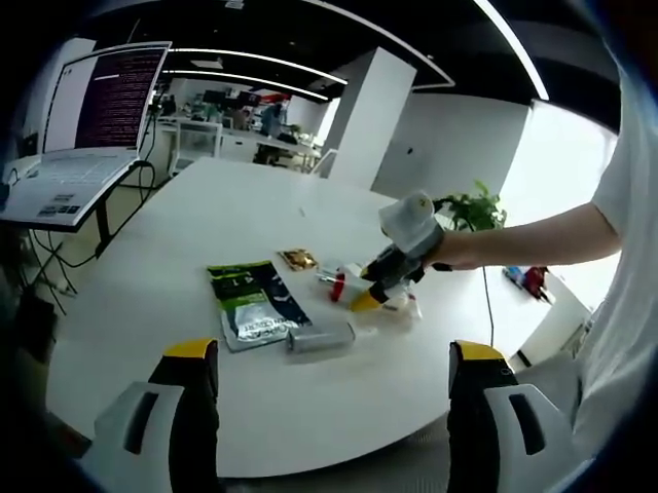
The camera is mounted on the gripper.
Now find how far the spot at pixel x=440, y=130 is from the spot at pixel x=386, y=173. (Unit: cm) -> 131.0cm
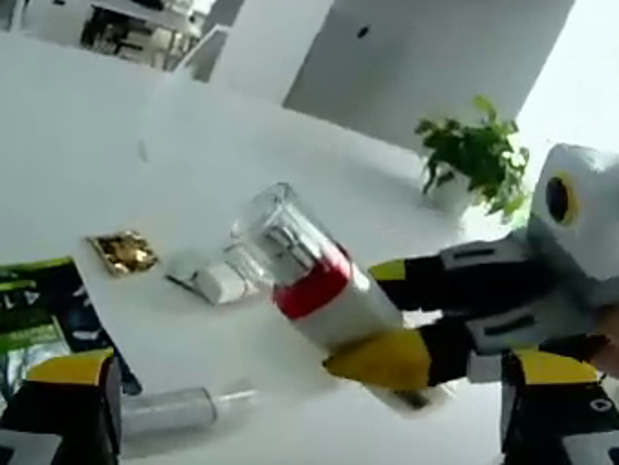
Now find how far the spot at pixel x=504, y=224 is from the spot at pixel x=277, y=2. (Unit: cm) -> 231.3cm
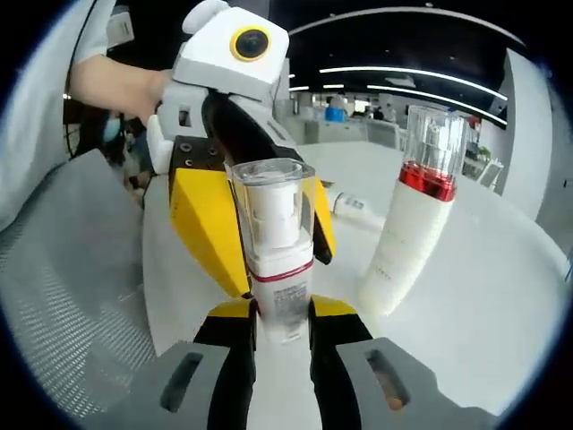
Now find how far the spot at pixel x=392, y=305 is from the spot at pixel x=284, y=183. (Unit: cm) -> 14.4cm
